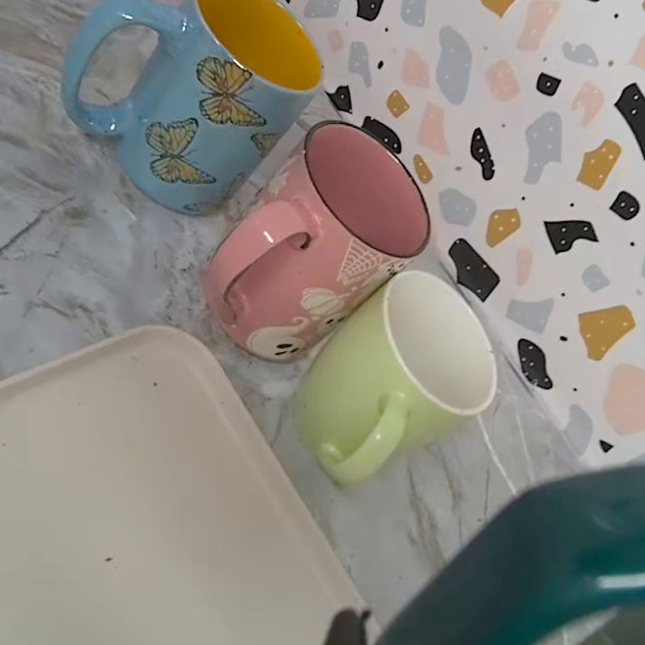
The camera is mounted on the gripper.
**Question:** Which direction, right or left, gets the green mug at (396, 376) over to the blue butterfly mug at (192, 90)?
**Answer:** Left.

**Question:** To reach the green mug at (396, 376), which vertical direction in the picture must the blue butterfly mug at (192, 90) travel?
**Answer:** Down.

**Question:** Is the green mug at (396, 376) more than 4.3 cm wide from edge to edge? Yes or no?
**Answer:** Yes.

